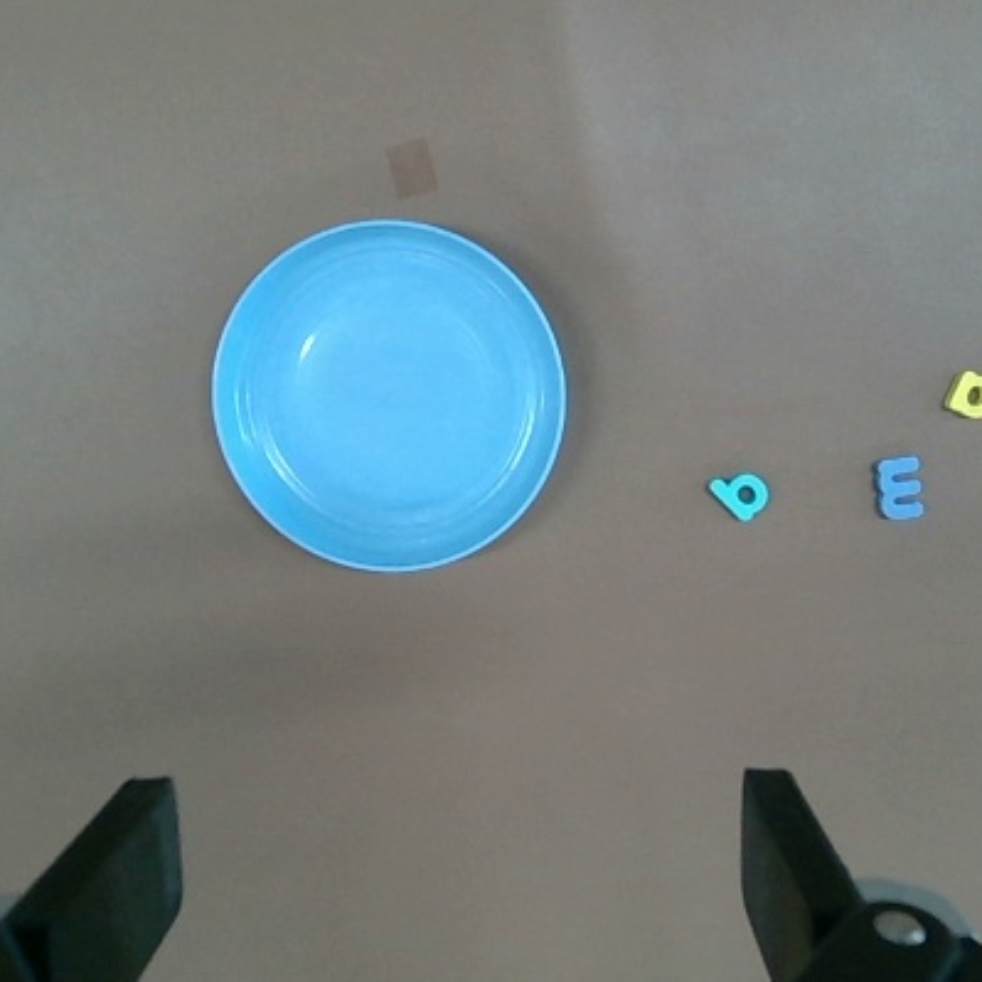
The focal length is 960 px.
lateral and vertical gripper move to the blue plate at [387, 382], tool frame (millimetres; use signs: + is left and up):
70, 56
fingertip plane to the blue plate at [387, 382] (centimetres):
39.5
